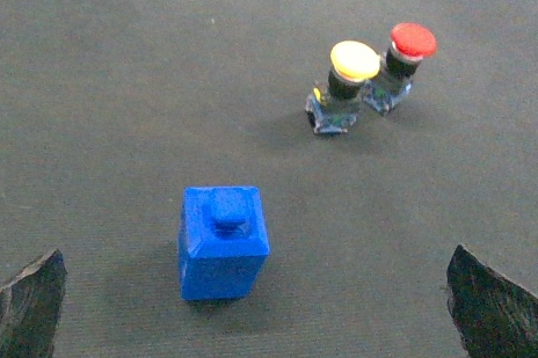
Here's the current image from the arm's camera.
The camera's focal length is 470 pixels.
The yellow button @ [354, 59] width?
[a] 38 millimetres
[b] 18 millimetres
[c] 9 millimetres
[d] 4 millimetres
[a]
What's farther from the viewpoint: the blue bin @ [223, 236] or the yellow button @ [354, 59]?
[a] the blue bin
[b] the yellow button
[b]
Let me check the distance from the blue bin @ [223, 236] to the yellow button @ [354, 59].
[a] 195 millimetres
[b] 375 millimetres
[a]
